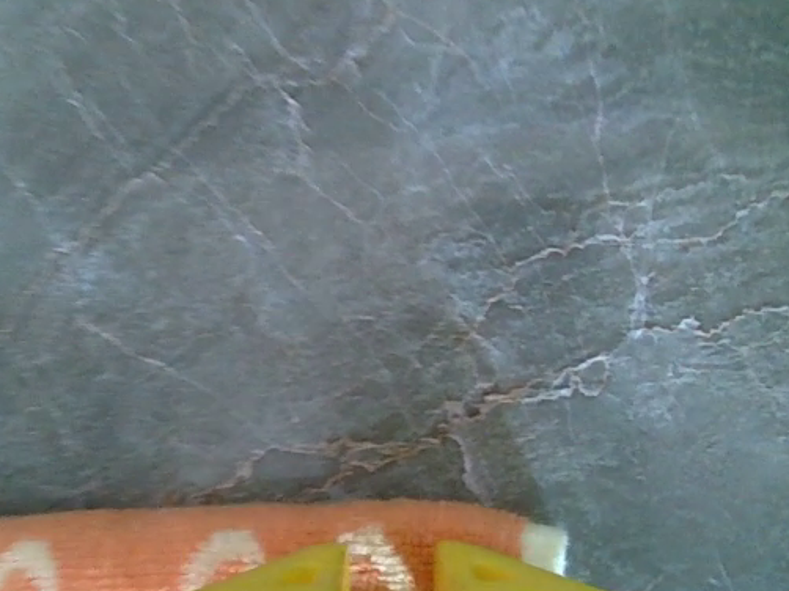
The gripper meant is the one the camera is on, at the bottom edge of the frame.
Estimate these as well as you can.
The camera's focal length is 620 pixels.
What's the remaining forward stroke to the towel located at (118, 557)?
1.2cm
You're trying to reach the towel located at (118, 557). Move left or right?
left
